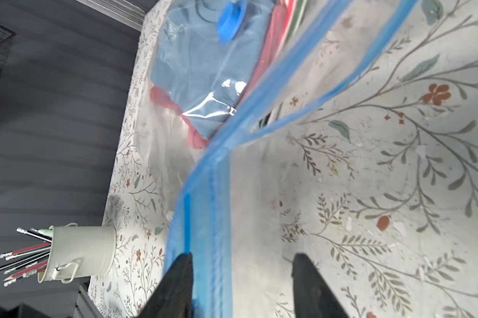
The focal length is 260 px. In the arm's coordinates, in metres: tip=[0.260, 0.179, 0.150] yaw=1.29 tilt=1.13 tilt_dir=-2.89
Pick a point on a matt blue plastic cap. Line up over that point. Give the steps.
Matt blue plastic cap: at (233, 13)
Spot straight below the gripper: (392, 259)
Error right in the picture ≈ -0.088 m
Error up in the picture ≈ 0.225 m
Picture right, in the arm's axes = (cos(yaw), sin(yaw)) = (cos(1.29), sin(1.29)) = (0.277, 0.961)
Picture up, in the arm's axes = (-sin(yaw), cos(yaw)) = (-0.961, 0.277)
Move = error right * picture right + error up * picture up = -0.088 * (0.277, 0.961) + 0.225 * (-0.961, 0.277) = (-0.241, -0.022) m
New position = tip + move = (0.260, 0.179) + (-0.241, -0.022) = (0.019, 0.157) m
Length of the move = sqrt((-0.241)^2 + (-0.022)^2) = 0.242 m
Lined up before moving (within 0.02 m)? 0.242 >= 0.02, so no
